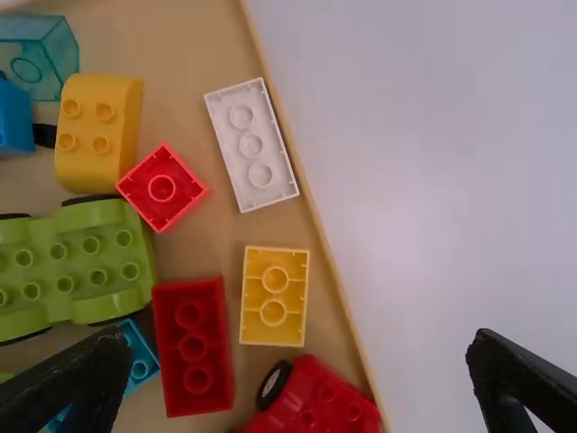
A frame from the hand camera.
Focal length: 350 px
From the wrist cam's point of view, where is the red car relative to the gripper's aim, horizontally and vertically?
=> Right by 1.0 cm / down by 8.3 cm
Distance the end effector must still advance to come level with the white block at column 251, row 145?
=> 11.2 cm
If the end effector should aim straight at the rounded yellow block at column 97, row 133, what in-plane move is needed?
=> Left by 9.8 cm / up by 3.6 cm
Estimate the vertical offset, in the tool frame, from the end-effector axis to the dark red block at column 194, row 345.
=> Down by 5.9 cm
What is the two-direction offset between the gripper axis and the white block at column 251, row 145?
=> Left by 2.4 cm / up by 2.6 cm
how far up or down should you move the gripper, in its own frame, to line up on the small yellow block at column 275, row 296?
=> Down by 3.8 cm
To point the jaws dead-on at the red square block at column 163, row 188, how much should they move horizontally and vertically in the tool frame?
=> Left by 6.5 cm / up by 1.1 cm
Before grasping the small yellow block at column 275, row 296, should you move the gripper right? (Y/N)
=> N
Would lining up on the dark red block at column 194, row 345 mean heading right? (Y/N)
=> N
